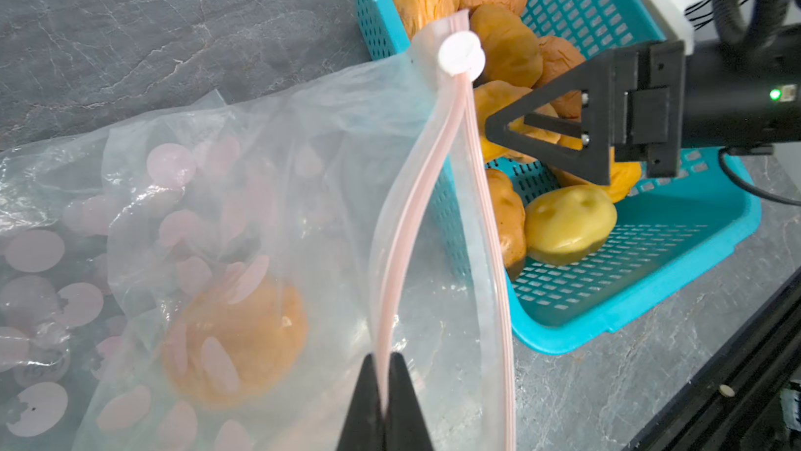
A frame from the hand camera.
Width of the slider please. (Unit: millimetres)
18 mm.
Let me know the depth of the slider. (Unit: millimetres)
124 mm.
